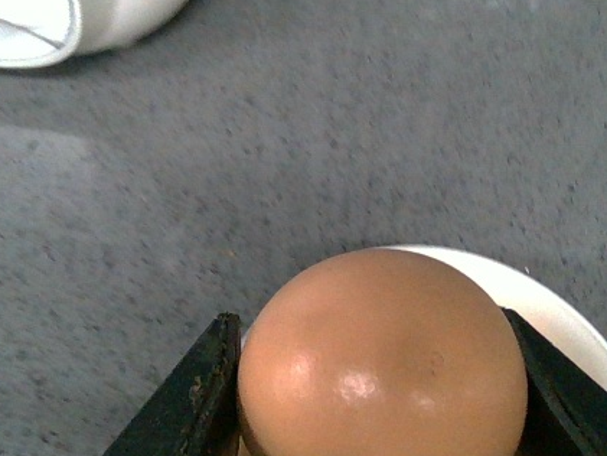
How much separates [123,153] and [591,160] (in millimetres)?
219

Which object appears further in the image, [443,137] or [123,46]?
[123,46]

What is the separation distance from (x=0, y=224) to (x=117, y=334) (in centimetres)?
8.0

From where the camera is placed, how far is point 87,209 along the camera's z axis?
0.253 m

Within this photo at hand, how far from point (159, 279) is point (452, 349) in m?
0.176

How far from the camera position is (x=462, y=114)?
0.920 feet

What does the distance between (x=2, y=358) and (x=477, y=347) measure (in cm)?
19.7

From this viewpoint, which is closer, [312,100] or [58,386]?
[58,386]

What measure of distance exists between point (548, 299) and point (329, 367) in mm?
120

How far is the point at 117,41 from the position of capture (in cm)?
28.5

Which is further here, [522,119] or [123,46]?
[123,46]

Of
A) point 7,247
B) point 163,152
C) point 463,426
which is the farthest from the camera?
point 163,152

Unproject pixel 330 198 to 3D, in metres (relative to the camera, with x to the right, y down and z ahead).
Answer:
(0.012, -0.013, 0.254)

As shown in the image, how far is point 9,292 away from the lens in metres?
0.232

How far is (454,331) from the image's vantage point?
0.258ft

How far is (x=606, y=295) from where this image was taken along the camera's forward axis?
0.741 feet

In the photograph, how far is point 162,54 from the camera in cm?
30.9

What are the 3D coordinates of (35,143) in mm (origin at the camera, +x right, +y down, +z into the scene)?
(-130, -41, 275)

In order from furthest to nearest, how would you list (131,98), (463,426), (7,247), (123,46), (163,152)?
1. (123,46)
2. (131,98)
3. (163,152)
4. (7,247)
5. (463,426)

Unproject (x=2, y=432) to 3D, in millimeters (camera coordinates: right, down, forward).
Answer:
(-105, 71, 202)

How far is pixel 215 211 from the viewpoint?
251 millimetres

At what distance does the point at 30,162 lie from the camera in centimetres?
26.8
